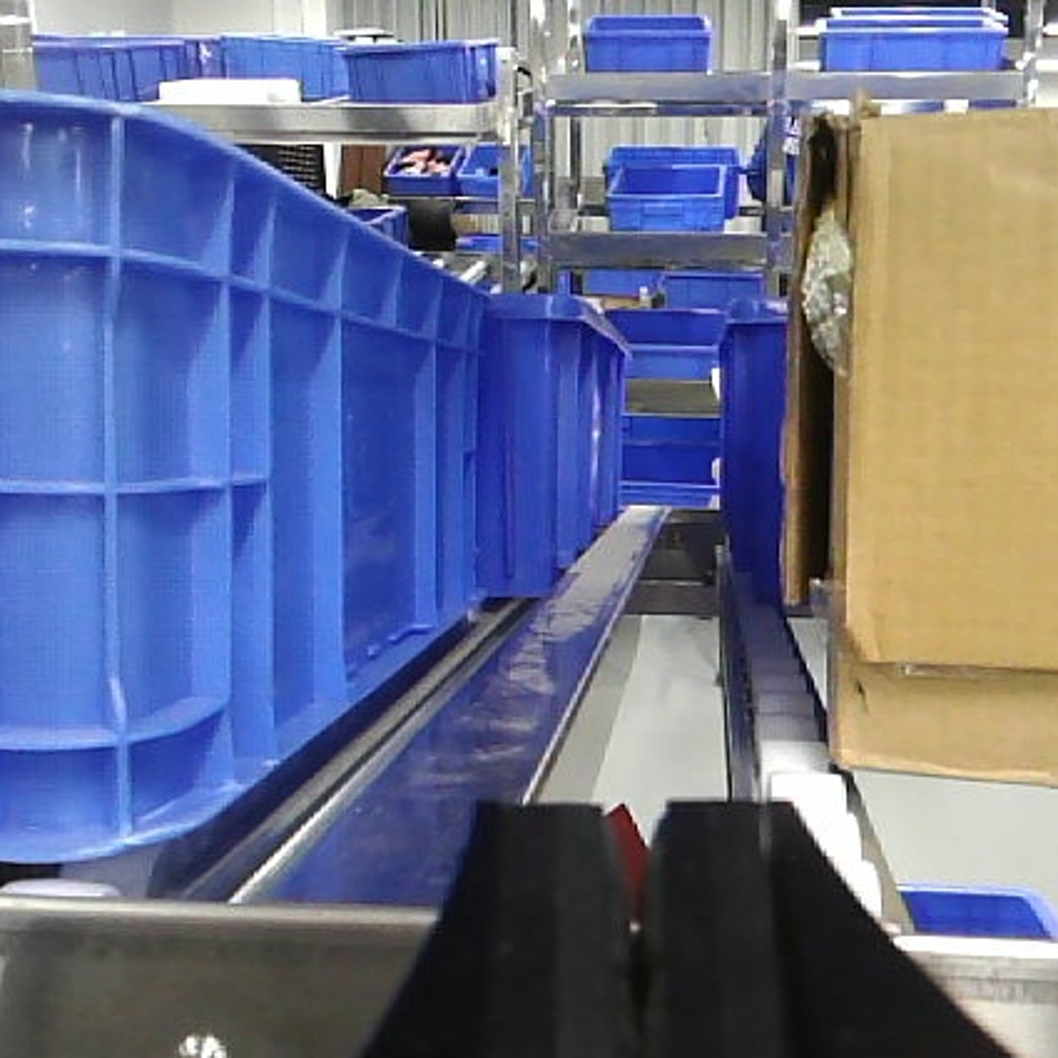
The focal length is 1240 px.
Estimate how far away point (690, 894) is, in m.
0.098
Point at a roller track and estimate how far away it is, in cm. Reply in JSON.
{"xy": [795, 723], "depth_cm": 44.1}
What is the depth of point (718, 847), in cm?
10.4
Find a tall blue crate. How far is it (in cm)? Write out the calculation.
Pixel: (113, 449)
Endpoints: (159, 118), (159, 840)
Size in pixels = 840 - 118 = 722 px
Physical size ≈ 15.7 cm
Depth = focal length × physical size / size in pixels = 1240 × 15.7 / 722 = 27.0 cm
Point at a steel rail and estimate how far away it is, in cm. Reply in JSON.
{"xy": [138, 1049], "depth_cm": 21.8}
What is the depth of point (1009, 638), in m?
0.355
